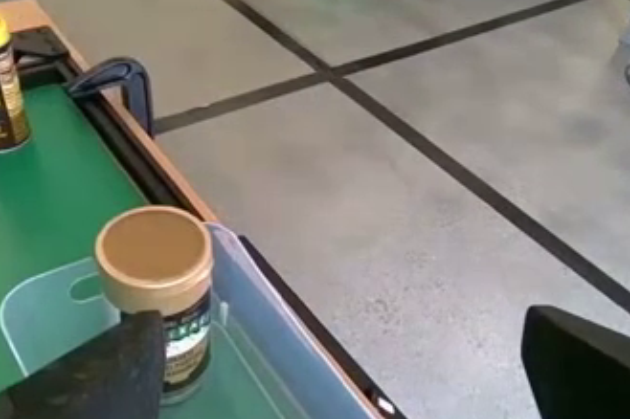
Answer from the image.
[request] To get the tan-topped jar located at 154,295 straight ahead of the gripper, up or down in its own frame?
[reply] down
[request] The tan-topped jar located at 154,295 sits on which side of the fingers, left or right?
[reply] left
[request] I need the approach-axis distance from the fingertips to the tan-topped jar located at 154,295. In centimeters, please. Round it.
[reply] 18 centimeters
